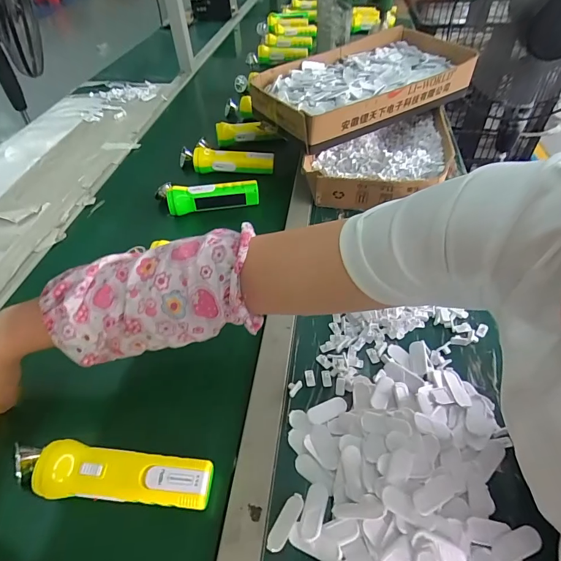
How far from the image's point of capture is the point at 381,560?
0.31m

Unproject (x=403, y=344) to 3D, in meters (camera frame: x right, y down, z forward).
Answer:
(0.159, 0.083, 0.478)

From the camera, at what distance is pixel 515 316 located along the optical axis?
25.5 cm

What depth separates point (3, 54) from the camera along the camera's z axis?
4.461 feet

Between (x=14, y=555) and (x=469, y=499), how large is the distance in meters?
0.45

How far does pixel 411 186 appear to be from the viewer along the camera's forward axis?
1.950 ft

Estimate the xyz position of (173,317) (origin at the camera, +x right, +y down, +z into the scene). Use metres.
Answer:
(-0.104, 0.036, 0.359)

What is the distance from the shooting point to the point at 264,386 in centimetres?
45.4

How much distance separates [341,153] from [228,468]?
576mm

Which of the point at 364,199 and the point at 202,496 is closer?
the point at 202,496

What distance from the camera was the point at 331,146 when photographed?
683 millimetres

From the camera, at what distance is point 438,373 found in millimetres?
435

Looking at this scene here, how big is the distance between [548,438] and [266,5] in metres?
2.67

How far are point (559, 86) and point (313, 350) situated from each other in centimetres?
148.9

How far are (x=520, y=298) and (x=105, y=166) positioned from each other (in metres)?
0.84

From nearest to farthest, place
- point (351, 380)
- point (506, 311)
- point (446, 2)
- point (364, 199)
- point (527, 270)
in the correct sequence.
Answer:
point (527, 270)
point (506, 311)
point (351, 380)
point (364, 199)
point (446, 2)

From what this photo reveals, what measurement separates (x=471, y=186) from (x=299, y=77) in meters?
0.60

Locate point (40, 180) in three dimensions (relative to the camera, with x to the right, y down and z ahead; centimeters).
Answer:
(-50.0, -20.8, 77.2)

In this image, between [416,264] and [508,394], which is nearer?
[416,264]

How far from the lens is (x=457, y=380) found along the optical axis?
1.418 ft

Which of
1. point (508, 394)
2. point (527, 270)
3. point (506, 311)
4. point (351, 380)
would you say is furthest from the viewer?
point (351, 380)

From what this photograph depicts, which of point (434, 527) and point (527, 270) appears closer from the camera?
point (527, 270)

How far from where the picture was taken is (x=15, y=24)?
1.27m
